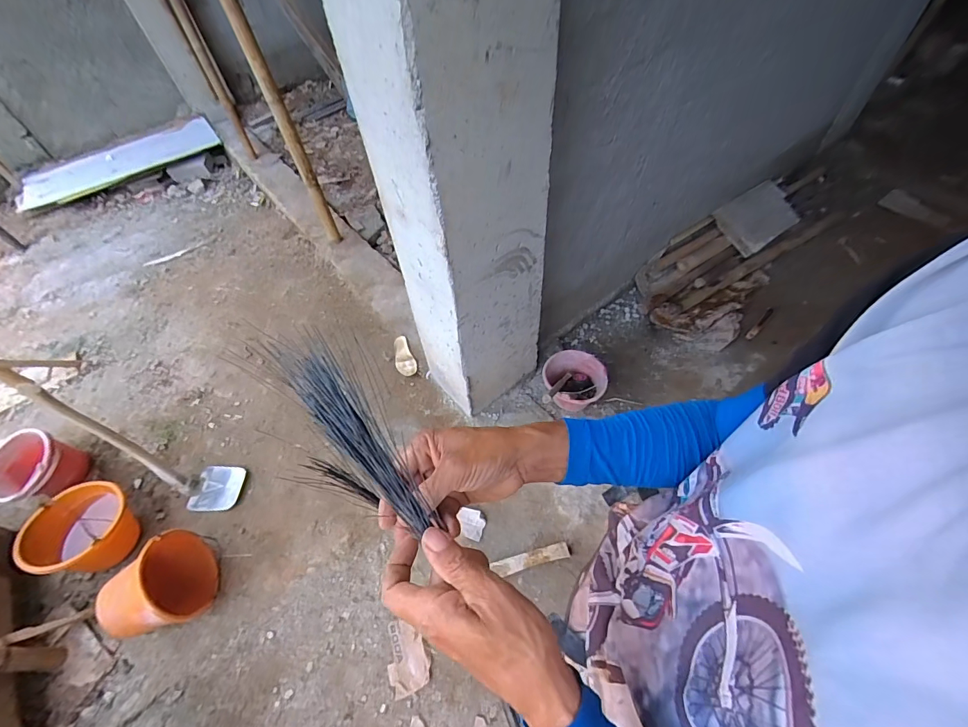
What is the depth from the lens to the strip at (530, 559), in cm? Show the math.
Opposite edges: (493, 571), (570, 548)
True size across the view ≈ 25.1 cm
Size in pixels = √((570 - 493)² + (571 - 548)²) = 80 px
Focal length ≈ 410 px
Depth = focal length · true size / size in pixels = 410 · 25.1 / 80 = 128.6 cm
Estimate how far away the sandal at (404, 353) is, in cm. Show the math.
Opposite edges: (396, 337), (414, 376)
True size across the view ≈ 18.7 cm
Size in pixels = √((414 - 396)² + (376 - 337)²) = 43 px
Depth = focal length · true size / size in pixels = 410 · 18.7 / 43 = 178.3 cm
